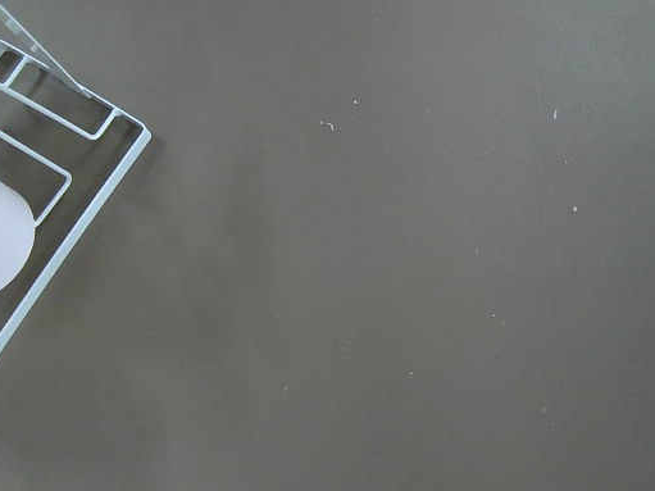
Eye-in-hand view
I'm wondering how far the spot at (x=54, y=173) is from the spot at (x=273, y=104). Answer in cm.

~16 cm

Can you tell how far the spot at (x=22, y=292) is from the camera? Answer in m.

~0.40 m

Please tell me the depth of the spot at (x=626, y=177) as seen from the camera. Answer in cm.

~42 cm

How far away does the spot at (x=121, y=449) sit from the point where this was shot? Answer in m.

~0.39 m

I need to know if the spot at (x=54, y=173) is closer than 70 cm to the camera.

Yes

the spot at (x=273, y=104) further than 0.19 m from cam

Yes

